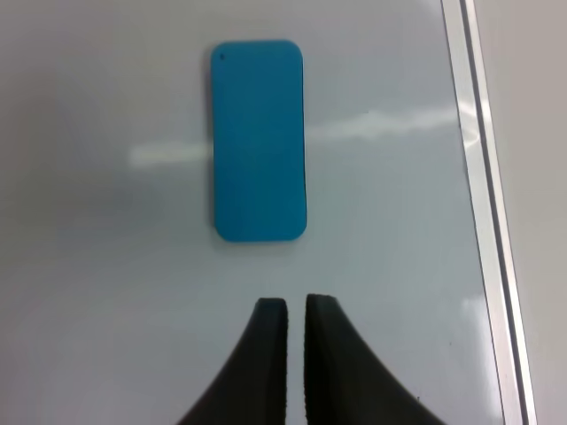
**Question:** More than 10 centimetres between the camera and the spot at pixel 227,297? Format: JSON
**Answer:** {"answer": true}

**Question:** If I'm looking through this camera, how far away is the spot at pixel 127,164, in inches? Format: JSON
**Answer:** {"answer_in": 12.4}

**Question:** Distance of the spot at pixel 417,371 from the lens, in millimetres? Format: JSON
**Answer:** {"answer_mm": 309}

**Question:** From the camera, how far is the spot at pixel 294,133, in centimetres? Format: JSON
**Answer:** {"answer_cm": 30.8}

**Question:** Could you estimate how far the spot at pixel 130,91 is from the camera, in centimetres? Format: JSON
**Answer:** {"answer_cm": 31.7}

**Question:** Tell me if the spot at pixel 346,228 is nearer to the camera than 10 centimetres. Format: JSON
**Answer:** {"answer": false}

